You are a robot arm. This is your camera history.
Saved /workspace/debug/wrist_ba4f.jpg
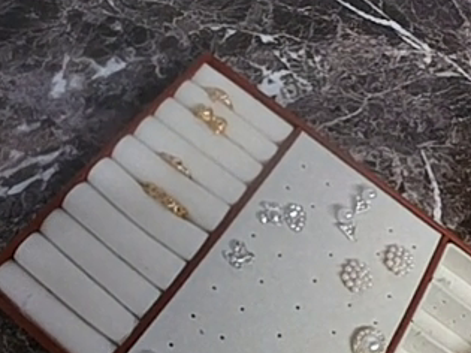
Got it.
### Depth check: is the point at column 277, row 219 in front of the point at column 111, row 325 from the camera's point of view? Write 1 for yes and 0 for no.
0

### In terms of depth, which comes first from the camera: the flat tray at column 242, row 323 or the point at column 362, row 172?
the flat tray at column 242, row 323

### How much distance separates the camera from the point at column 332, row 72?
~0.298 meters

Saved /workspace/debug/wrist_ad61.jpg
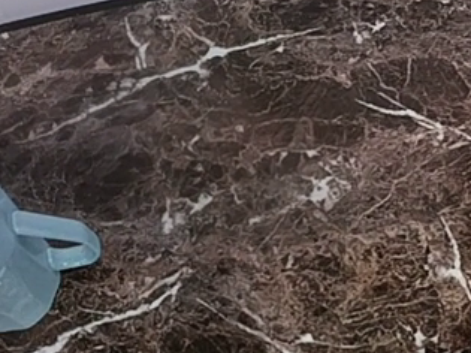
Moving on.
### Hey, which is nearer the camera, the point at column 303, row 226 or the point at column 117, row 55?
the point at column 303, row 226

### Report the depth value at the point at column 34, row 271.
~0.307 meters

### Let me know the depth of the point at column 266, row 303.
~0.344 meters

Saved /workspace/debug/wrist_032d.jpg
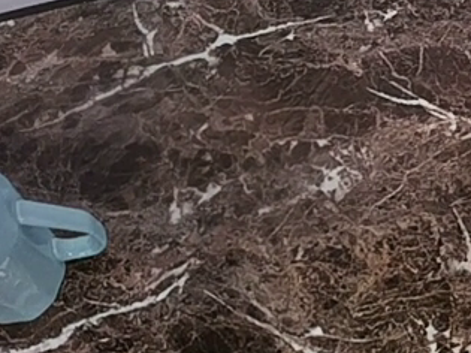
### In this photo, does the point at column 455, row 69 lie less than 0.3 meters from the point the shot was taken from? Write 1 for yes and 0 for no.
0

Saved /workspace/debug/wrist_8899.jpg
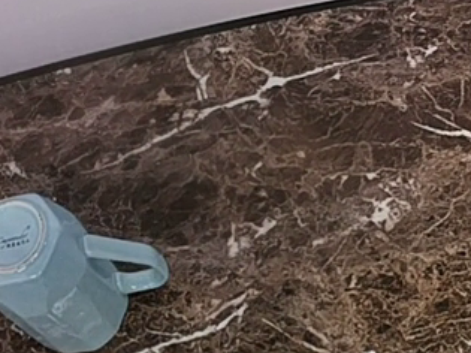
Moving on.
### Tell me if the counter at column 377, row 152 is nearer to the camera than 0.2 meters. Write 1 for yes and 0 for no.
0

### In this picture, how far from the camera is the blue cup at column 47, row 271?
~0.269 meters

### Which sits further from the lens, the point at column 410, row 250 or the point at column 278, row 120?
the point at column 278, row 120

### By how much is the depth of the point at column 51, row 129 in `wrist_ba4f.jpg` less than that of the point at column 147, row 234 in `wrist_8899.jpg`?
0.153 meters

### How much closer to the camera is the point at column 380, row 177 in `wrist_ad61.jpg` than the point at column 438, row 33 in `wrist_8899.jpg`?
0.095 meters

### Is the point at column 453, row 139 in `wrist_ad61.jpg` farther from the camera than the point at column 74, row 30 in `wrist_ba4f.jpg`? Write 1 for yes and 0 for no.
1

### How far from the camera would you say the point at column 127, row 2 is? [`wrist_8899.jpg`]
~0.495 meters

